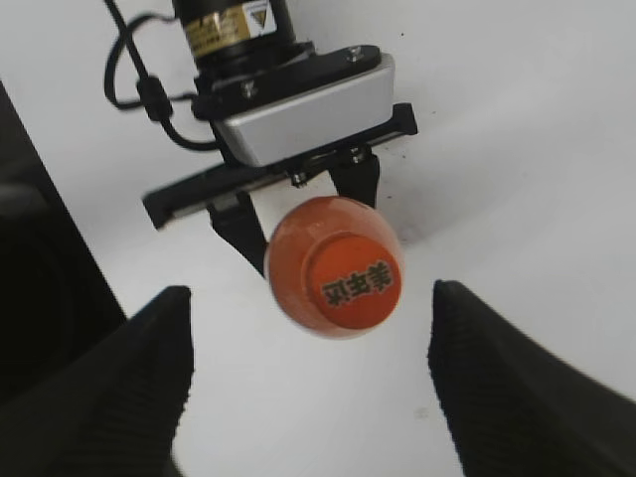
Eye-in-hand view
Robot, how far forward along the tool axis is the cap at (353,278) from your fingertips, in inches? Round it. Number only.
1
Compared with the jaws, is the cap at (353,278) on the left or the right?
right
